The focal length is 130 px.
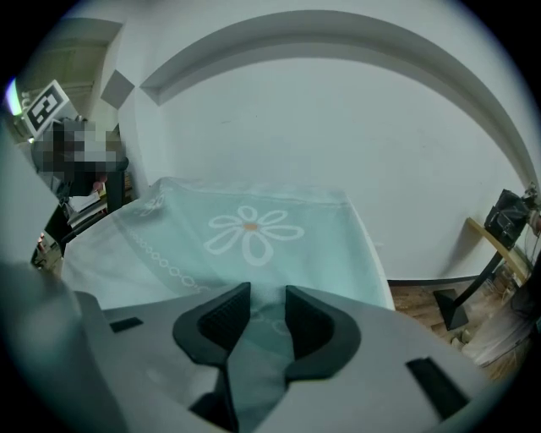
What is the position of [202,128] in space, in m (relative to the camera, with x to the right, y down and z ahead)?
(-0.388, -0.520, 0.592)

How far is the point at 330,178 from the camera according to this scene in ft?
1.839

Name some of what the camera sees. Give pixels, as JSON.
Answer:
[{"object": "tablecloth", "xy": [253, 254]}]

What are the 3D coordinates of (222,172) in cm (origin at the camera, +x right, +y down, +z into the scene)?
(-27.7, -27.8, 69.7)

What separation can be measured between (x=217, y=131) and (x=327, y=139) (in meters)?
0.560

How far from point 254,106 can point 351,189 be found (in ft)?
2.015

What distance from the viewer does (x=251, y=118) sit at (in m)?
0.519

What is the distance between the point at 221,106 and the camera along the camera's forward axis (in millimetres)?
513

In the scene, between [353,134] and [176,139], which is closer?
[353,134]

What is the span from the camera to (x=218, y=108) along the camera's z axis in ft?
1.706

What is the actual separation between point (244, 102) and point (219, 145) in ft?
0.860

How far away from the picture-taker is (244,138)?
0.574 m

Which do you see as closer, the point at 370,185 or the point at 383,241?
the point at 370,185

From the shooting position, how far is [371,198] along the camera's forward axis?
54.4 cm

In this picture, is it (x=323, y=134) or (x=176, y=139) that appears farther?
(x=176, y=139)

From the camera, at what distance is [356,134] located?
43.4 cm

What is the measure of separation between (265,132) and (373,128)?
19.48 inches

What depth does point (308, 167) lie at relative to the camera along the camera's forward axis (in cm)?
56.8
